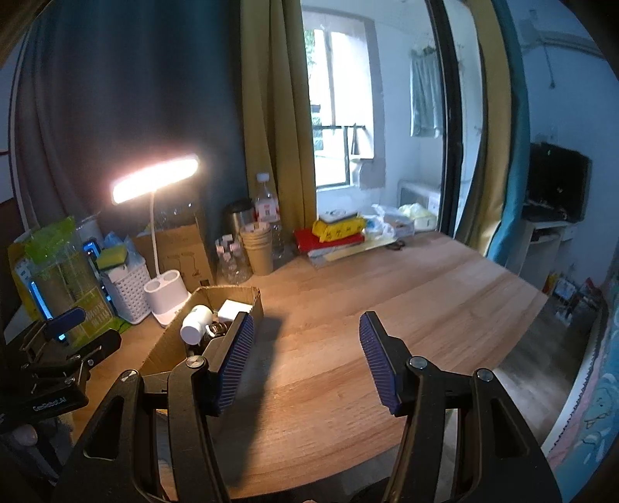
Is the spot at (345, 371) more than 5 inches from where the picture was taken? yes
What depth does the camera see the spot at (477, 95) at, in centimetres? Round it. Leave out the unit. 120
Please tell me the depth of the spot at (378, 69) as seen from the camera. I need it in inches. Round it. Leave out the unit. 71
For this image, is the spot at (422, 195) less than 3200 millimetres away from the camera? yes
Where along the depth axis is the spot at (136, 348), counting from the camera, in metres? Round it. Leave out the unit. 0.35
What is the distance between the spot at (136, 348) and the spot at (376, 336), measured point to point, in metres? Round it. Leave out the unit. 0.47
